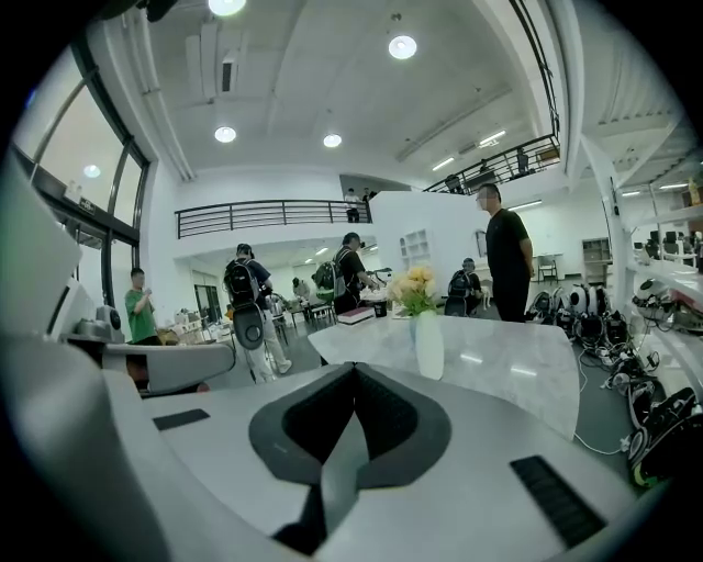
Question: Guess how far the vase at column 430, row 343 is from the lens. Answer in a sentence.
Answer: The vase at column 430, row 343 appears at a camera distance of 40 cm.

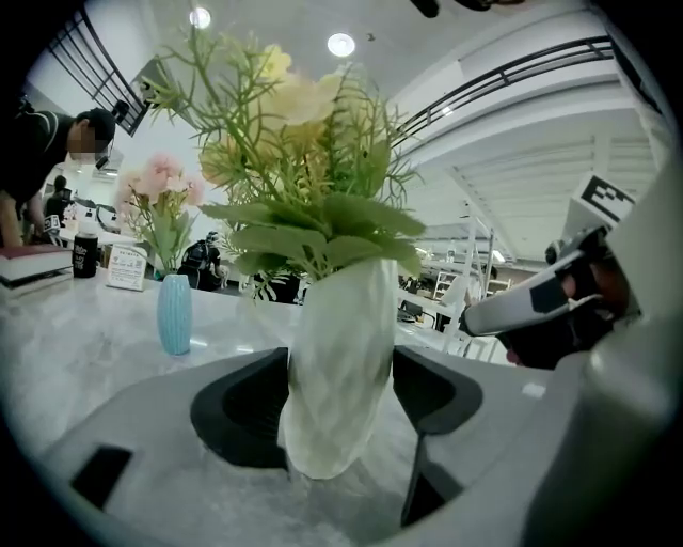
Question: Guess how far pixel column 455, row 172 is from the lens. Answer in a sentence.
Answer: Pixel column 455, row 172 appears at a camera distance of 180 cm.

